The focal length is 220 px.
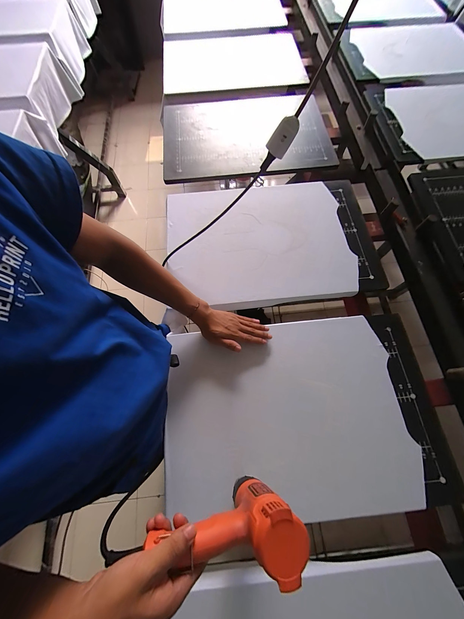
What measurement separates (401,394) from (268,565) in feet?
1.471

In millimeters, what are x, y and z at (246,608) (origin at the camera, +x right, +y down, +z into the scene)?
(29, 609, 433)

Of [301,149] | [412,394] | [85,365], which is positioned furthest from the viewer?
[301,149]

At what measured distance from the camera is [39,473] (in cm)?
19.3

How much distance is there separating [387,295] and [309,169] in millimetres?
1278

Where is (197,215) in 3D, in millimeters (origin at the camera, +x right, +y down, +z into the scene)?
(-107, -294, 696)

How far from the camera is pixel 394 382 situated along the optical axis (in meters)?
0.504

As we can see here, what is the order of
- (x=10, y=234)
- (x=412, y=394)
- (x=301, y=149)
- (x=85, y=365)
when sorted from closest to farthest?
(x=10, y=234) < (x=85, y=365) < (x=412, y=394) < (x=301, y=149)

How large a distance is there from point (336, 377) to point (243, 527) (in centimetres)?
34.7

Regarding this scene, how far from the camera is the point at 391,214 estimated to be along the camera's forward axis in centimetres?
66.0

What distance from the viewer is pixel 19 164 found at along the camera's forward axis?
22.2 centimetres

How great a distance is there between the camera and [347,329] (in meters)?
0.531

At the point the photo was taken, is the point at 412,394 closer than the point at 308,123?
Yes

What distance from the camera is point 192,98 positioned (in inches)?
37.76

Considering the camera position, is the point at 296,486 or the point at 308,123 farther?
the point at 308,123

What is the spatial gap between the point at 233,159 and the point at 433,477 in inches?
40.76

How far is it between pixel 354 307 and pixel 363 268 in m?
0.112

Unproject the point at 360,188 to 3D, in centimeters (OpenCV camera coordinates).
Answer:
(99.3, -93.3, 170.5)

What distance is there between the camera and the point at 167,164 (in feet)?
2.683

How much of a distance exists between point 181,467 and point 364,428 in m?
0.398

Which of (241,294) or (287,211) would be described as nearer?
(241,294)

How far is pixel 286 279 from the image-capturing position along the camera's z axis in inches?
23.91

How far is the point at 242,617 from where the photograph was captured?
42.2cm
